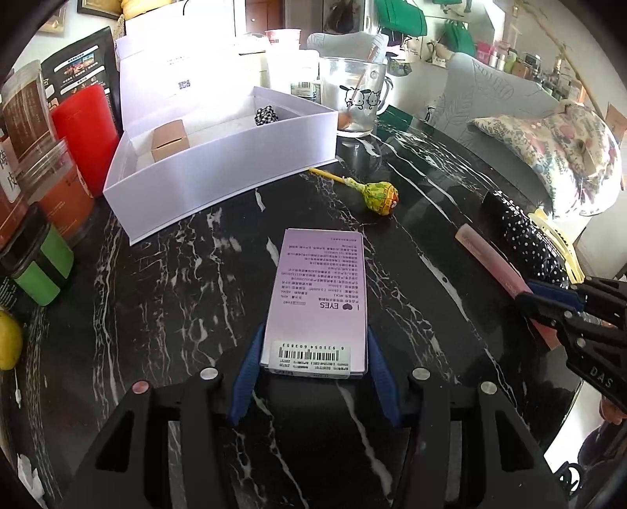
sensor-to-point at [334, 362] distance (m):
0.11
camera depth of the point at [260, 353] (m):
0.11
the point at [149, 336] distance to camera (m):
0.12
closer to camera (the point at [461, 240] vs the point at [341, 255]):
point at [341, 255]
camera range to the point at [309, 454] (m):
0.09
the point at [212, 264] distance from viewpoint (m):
0.16
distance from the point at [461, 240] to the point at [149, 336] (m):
0.24
